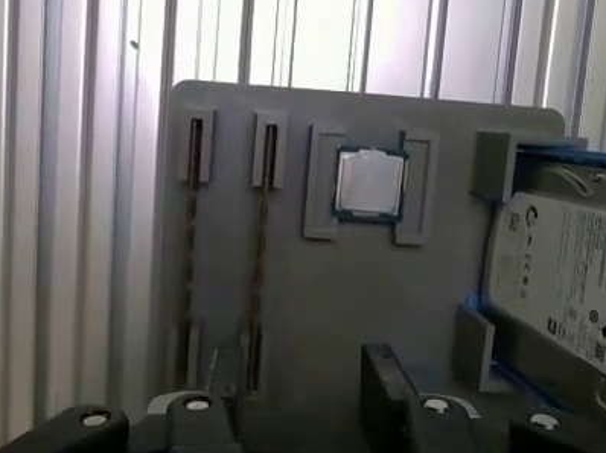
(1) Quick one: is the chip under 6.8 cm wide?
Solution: yes
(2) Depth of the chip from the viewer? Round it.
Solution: The depth is 30 cm.
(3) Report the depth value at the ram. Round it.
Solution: Looks like 31 cm.
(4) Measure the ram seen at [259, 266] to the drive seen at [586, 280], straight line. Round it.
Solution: Just about 15 cm.
